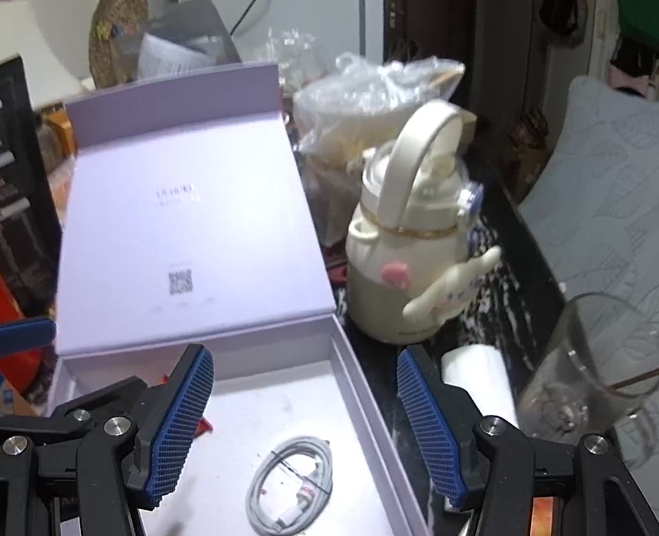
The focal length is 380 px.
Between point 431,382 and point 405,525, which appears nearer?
point 431,382

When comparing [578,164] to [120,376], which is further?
[578,164]

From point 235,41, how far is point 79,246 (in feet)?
2.418

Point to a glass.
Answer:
(586, 383)

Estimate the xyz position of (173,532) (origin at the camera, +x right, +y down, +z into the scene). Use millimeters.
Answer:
(-99, 177, 187)

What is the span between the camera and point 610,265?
50.3 centimetres

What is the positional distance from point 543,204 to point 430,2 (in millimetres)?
3142

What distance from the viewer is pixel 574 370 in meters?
0.175

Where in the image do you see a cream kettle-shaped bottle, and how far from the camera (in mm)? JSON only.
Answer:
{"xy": [410, 250], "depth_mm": 252}

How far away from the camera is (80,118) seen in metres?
0.294

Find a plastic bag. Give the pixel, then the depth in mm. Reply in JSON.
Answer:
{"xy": [374, 92], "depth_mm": 330}

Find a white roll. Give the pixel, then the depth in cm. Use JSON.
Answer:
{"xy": [477, 376], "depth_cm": 26.0}

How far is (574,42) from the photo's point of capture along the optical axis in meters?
1.385

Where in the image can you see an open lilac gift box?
[362,372]

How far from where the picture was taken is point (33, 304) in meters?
0.302

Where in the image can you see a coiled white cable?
(291, 474)

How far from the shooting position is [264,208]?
30.5cm

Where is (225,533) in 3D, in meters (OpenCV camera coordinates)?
(-0.064, 0.173, 0.192)

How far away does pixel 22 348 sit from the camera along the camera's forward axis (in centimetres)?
15.2

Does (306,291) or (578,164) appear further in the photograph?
(578,164)

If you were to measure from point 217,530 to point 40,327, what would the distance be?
0.548 feet

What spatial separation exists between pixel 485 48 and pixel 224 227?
3616 millimetres

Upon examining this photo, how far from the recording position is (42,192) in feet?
0.908
